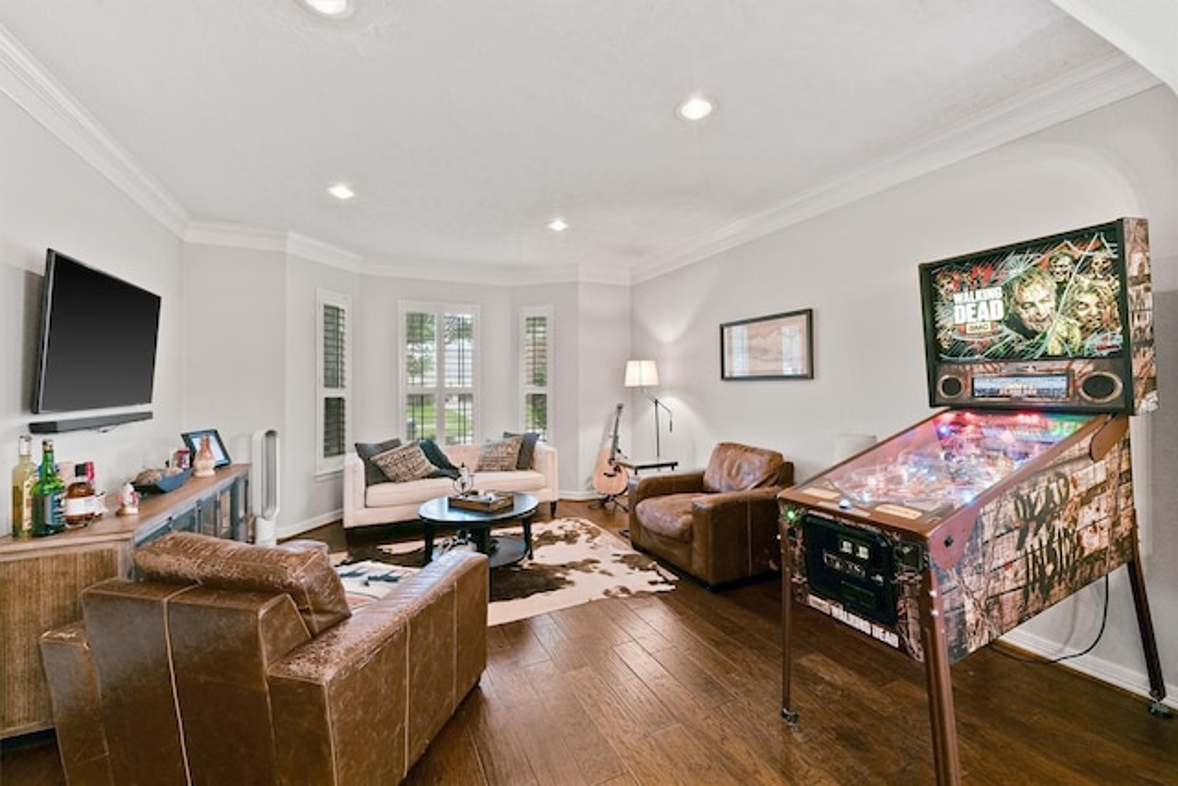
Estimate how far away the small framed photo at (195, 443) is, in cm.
358.6
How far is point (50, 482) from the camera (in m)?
1.949
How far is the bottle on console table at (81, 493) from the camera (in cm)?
205.3
